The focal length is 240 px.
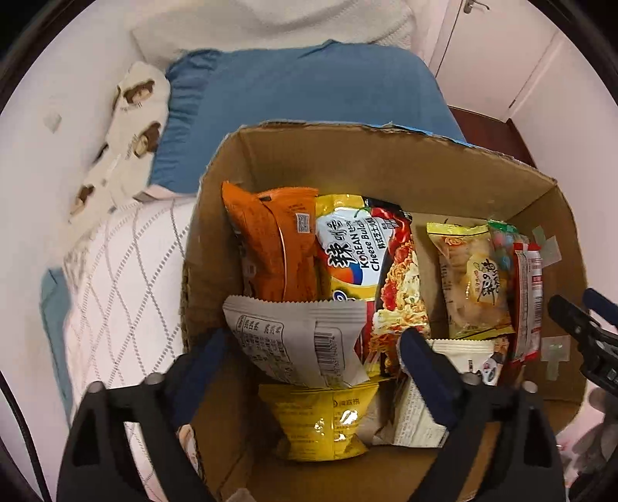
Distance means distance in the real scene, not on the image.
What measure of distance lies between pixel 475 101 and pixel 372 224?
188.6cm

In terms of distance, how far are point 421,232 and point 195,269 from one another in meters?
0.20

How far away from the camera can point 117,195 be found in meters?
0.60

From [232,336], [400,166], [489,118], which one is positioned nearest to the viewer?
[232,336]

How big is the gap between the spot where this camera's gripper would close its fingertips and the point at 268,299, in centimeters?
2.9

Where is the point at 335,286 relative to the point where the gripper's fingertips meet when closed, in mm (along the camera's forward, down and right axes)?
(34, -18, 18)

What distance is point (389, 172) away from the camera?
0.553 ft

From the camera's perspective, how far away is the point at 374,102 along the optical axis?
0.67m

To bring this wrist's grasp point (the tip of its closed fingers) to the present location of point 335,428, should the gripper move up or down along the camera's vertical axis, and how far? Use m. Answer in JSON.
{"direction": "down", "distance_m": 0.075}

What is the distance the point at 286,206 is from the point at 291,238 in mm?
23

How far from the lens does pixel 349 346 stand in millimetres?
105

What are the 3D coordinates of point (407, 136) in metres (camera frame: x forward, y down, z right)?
(0.131, -0.083, 0.064)

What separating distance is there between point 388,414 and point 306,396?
89 mm

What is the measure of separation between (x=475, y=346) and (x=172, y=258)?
266 mm

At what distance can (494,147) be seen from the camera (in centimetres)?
114.9

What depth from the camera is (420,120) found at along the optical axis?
0.65 m

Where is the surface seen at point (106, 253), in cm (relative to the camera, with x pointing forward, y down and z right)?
(21.6, -1.0, -25.4)

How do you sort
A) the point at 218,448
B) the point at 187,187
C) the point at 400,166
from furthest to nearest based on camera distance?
the point at 187,187 → the point at 400,166 → the point at 218,448

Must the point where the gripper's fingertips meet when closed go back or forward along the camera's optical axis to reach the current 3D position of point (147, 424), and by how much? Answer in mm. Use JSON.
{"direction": "back", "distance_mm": 86}

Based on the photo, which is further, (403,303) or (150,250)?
(150,250)

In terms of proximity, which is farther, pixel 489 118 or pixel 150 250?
pixel 489 118

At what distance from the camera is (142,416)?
1.86 inches

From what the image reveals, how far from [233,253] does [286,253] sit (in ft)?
0.11

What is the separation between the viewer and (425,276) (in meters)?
0.21

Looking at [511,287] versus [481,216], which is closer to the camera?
[511,287]

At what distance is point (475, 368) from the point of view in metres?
0.12

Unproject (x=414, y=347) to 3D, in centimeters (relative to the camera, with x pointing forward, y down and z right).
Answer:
(8.8, 3.6, 4.4)
